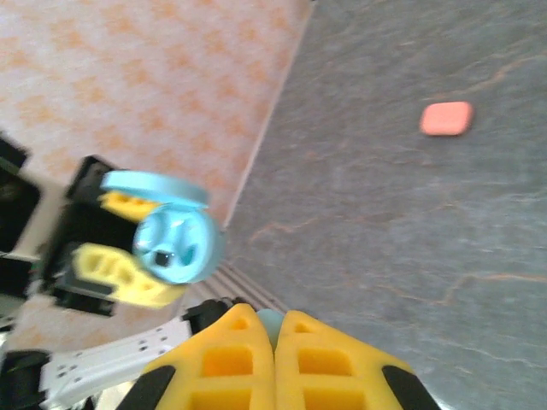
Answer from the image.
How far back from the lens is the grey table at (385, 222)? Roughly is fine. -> Roughly 48 centimetres.
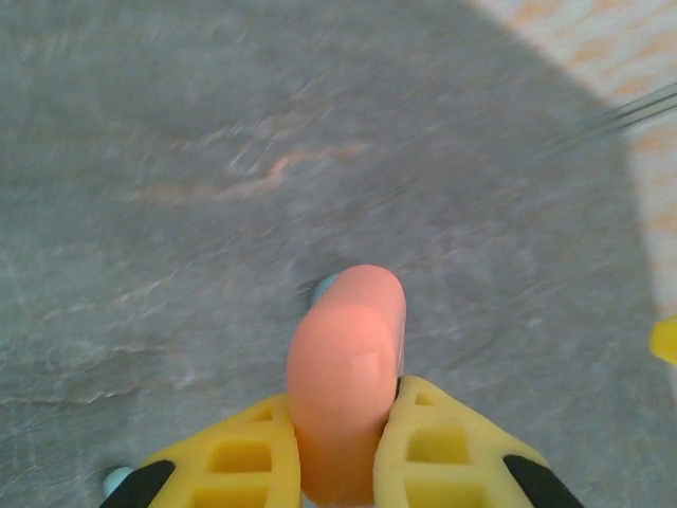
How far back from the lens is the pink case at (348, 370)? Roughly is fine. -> Roughly 8 centimetres.
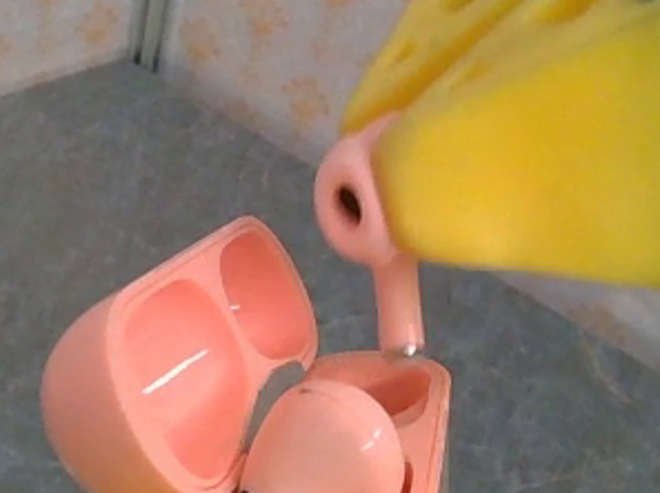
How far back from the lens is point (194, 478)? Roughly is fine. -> Roughly 8 centimetres.
